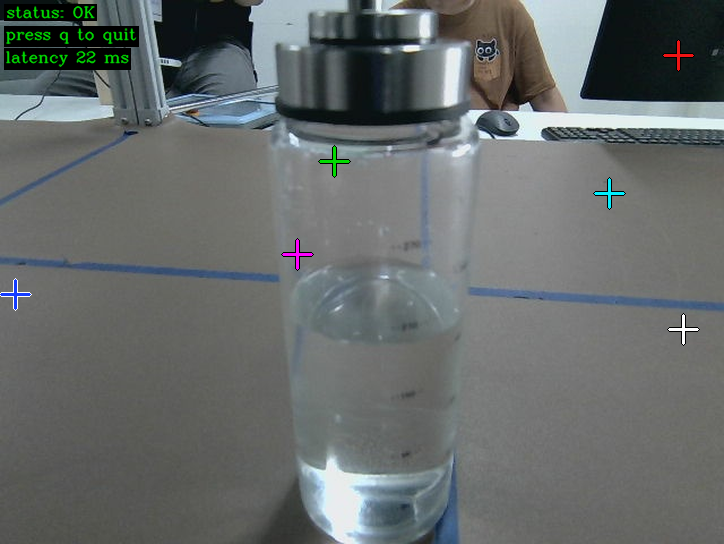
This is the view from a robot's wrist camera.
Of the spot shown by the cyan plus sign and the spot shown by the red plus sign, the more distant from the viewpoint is the spot shown by the red plus sign.
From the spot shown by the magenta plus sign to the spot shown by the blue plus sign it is twenty-eight centimetres.
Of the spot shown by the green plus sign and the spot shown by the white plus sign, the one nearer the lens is the spot shown by the green plus sign.
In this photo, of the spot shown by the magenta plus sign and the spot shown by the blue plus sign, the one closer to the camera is the spot shown by the magenta plus sign.
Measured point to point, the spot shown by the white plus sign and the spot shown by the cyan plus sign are twenty-four centimetres apart.
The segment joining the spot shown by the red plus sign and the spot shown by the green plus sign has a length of eighty centimetres.
